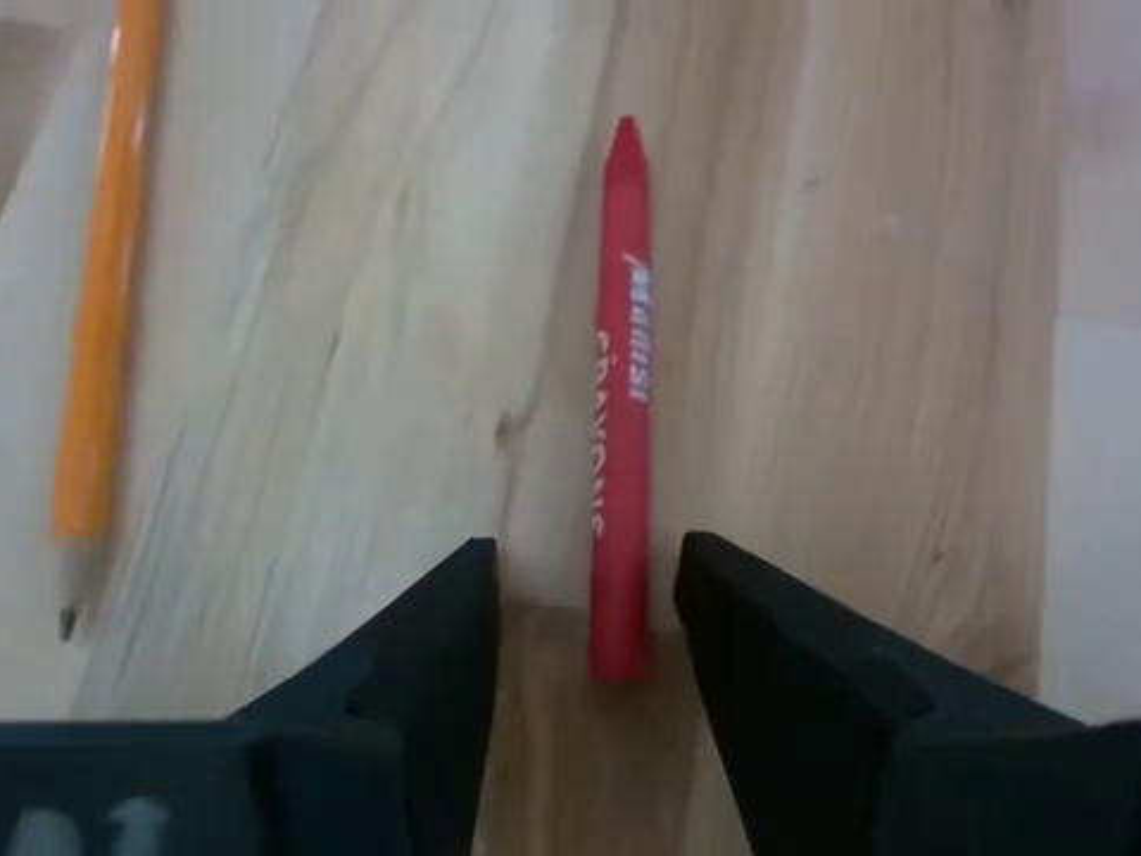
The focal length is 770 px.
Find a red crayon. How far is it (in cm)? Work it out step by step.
Location: (621, 405)
Opposite edges: (619, 122), (619, 681)
Span in the image = 681 - 122 = 559 px
True span ~ 8.3 cm
Distance = focal length * true span / span in the image = 770 * 8.3 / 559 = 11.4 cm
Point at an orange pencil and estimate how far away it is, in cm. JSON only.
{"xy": [103, 310], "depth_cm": 11.7}
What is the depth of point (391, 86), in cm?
12.6
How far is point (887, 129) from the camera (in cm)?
11.9
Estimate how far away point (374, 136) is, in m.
0.123
